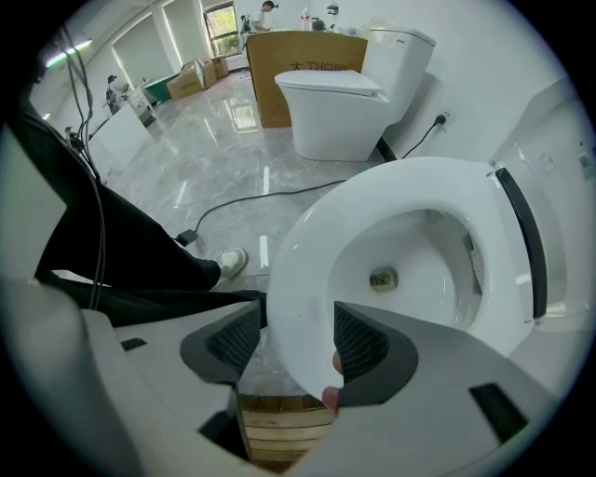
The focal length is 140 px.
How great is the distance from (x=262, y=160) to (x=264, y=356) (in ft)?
3.235

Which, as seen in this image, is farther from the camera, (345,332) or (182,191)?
(182,191)

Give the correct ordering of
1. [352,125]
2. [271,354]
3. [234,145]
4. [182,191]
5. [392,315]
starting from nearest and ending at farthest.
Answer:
[392,315] < [271,354] < [352,125] < [182,191] < [234,145]

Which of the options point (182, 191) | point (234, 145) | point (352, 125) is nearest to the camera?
point (352, 125)

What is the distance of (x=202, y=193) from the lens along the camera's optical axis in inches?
27.29

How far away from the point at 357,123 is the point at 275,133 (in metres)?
0.604

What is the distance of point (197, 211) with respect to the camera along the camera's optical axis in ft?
2.140

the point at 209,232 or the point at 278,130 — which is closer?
the point at 209,232

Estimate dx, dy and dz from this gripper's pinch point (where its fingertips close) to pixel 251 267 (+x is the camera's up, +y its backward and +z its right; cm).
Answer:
(-8.1, -45.6, -18.4)

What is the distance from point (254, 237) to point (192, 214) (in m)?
0.394

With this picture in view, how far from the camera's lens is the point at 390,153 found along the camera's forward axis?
0.720 meters

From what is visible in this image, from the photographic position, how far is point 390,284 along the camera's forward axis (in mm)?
370

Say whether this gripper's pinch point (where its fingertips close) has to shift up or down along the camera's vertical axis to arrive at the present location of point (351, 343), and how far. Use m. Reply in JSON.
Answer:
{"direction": "down", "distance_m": 0.025}

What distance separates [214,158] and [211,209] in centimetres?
41.5

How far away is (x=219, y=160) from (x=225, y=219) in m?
0.464

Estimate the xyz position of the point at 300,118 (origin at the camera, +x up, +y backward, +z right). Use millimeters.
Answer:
(549, -548, 13)

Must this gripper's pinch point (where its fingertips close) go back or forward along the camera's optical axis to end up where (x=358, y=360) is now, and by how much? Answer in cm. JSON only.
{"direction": "back", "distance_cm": 3.3}

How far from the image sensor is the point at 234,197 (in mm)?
679

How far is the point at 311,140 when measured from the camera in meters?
0.644

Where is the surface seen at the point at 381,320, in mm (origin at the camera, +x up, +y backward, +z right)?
(-51, -71, 51)

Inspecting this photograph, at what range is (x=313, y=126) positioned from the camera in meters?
0.560

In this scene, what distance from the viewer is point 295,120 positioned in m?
0.577

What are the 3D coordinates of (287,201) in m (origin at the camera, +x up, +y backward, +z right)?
(0.166, -0.672, -0.050)

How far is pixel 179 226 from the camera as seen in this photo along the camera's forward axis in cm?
62.2

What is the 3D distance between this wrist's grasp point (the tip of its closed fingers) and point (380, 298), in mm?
372

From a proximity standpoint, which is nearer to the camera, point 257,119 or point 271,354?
point 271,354

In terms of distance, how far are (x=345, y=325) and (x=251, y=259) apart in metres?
0.534
